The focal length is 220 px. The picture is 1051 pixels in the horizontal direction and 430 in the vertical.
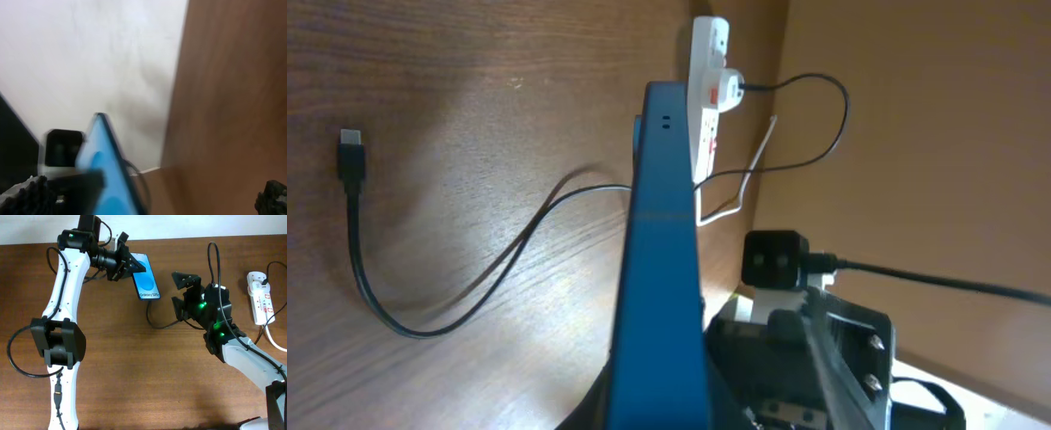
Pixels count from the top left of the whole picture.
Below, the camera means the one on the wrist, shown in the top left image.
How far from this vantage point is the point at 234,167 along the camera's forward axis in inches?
15.09

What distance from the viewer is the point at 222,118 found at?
38.6cm

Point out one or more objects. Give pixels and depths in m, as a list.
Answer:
- phone (111,174): 0.182 m

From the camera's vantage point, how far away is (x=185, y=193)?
0.721 m

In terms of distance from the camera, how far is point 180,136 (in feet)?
2.099

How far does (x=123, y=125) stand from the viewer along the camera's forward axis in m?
0.672

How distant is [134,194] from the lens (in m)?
0.154

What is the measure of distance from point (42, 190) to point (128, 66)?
1.388 feet

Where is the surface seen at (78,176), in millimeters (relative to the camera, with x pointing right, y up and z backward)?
(-57, -60, -200)

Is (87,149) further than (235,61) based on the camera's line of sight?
No

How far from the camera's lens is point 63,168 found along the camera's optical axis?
0.859 feet

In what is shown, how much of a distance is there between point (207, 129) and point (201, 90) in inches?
3.19

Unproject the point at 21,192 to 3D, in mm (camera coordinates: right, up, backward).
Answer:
(-42, -29, -79)

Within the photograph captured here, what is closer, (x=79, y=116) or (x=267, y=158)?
(x=267, y=158)

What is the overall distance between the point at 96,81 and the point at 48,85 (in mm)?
99

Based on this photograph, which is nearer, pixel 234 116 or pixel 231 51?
pixel 231 51

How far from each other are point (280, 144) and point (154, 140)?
0.566 m

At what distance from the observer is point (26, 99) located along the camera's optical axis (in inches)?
19.39
